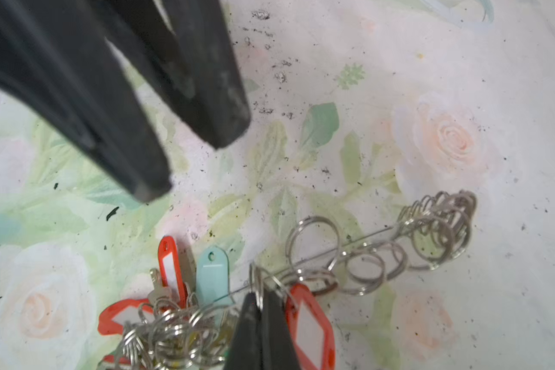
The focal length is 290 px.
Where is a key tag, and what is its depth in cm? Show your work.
Pixel: (212, 263)
Edges: (196, 278), (228, 274)
Apparent size = √((228 − 196)² + (278 − 274)²) = 32 px
Actual size ≈ 2.2 cm
Depth = focal length × actual size ÷ apparent size = 290 × 2.2 ÷ 32 = 19.9 cm
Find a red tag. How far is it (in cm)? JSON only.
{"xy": [167, 252], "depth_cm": 20.1}
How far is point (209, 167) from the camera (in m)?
0.235
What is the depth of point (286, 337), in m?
0.069
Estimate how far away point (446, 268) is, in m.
0.230
